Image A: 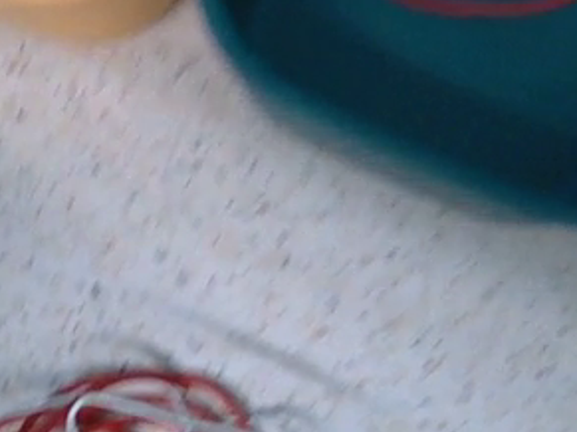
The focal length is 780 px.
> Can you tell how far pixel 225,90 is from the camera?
291 millimetres
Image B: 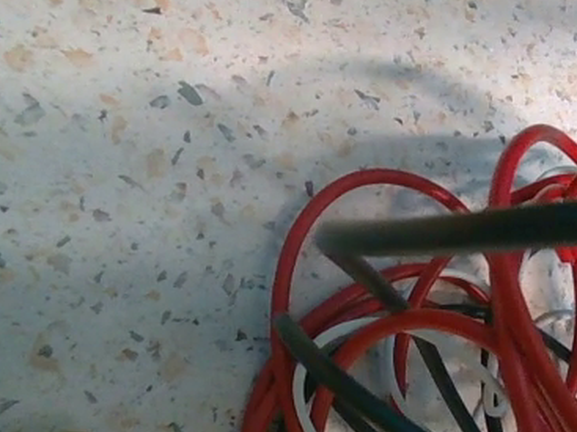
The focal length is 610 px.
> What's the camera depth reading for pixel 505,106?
156 millimetres
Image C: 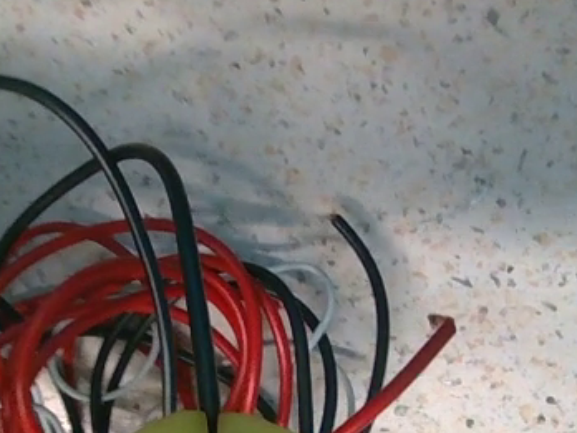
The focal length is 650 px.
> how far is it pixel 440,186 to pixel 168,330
82 millimetres
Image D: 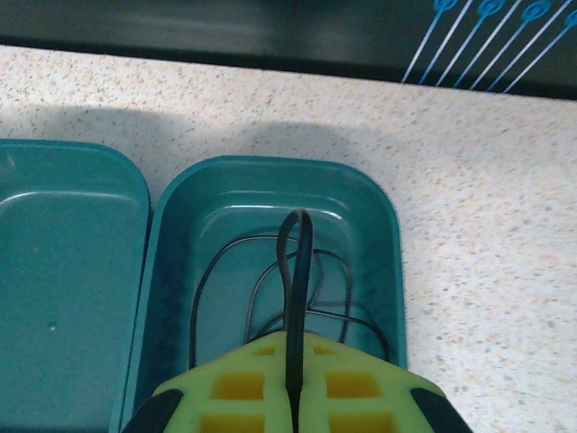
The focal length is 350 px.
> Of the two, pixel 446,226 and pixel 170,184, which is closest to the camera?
pixel 170,184
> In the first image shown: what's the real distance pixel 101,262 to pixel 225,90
78 millimetres
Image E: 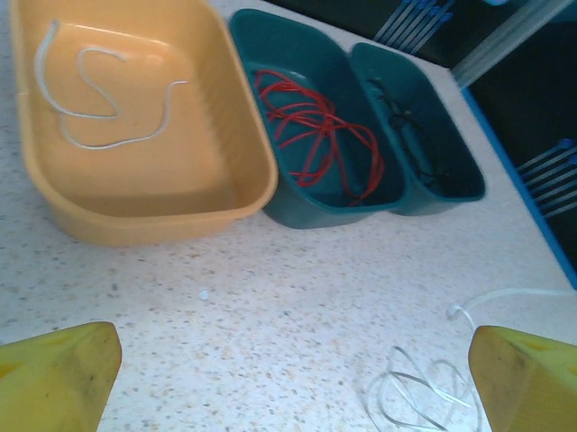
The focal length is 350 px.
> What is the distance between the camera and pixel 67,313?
221 millimetres
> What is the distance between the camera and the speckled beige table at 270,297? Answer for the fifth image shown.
300 millimetres
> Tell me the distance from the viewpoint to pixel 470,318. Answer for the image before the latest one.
290 millimetres
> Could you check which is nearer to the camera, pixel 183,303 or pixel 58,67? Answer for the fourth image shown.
pixel 183,303
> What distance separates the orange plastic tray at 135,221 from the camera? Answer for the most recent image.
203 millimetres
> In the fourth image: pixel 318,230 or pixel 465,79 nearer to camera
pixel 318,230
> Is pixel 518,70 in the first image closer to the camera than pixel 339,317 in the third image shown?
no
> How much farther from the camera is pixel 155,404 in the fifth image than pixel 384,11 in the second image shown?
82 millimetres
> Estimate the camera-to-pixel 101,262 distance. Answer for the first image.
275 millimetres
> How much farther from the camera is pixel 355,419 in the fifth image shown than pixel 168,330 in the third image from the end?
149 millimetres
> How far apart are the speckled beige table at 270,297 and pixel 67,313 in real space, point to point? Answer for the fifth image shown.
149 millimetres
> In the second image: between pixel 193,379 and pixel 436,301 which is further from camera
pixel 436,301
